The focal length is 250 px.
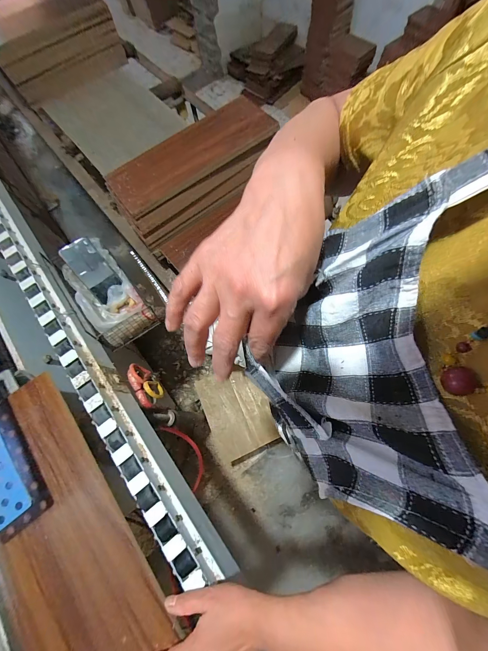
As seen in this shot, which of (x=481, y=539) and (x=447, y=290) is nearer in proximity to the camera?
(x=481, y=539)

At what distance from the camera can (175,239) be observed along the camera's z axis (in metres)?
0.737

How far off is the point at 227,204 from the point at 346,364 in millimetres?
736

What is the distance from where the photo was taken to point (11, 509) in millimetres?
322

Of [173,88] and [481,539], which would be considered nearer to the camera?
[481,539]

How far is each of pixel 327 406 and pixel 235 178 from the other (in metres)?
0.760

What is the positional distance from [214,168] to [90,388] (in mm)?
605

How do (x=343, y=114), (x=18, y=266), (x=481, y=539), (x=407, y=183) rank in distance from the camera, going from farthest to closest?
1. (x=18, y=266)
2. (x=343, y=114)
3. (x=407, y=183)
4. (x=481, y=539)

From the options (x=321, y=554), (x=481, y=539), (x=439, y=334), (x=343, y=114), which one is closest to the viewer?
(x=481, y=539)

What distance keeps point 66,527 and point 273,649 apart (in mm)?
304

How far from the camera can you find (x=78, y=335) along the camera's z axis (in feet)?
1.613

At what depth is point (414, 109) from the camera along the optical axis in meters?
0.173

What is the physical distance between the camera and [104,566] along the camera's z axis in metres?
0.339

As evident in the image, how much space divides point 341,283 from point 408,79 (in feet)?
0.553

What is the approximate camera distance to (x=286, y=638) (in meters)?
0.268

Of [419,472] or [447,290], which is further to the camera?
[447,290]

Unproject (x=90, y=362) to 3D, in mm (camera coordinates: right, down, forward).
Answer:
(-285, 68, 467)

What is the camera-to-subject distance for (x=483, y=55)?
150 millimetres

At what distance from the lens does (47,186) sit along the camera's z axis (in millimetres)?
1789

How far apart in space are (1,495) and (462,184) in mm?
566

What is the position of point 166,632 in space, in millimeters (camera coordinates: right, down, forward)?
(-95, 376, 303)

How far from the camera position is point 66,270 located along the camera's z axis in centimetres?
62.8

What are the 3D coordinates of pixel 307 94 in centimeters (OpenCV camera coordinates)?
(53.0, -193.5, 210.1)
